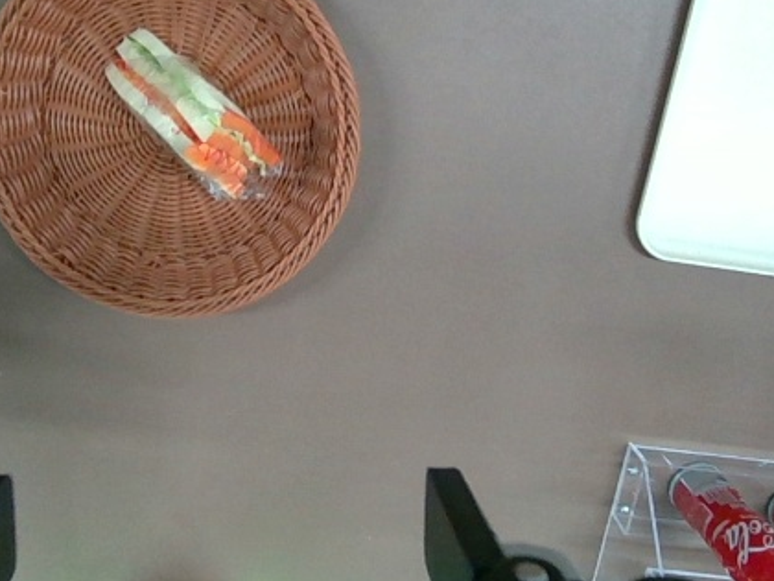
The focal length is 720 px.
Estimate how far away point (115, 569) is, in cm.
66.7
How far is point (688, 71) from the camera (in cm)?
58.1
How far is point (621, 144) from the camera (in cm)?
59.5
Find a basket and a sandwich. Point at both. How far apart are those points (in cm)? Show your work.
Basket: pixel (41, 201), depth ≈ 56.5 cm
Sandwich: pixel (196, 117), depth ≈ 51.6 cm
Offset across the image ≈ 14.5 cm
Depth offset = 56.5 - 51.6 = 4.9 cm
Total distance = sqrt(offset across the image^2 + depth offset^2) = sqrt(14.5^2 + 4.9^2) = 15.3 cm
